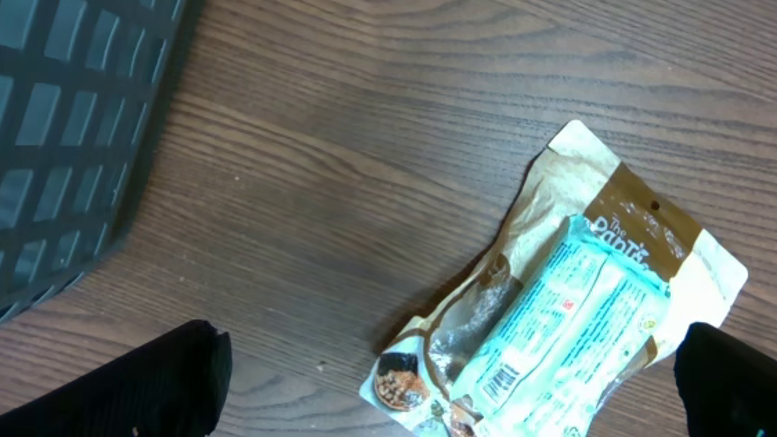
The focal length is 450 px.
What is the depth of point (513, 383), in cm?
25.4
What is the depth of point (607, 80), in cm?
29.7
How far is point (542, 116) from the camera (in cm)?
29.8
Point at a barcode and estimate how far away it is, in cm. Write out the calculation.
Pixel: (501, 382)
Endpoints: (489, 398), (512, 368)
Size in pixels = √((512 - 489)² + (398 - 368)²) = 38 px
Real size ≈ 2.2 cm
Depth = focal length × real size / size in pixels = 450 × 2.2 / 38 = 26.1 cm
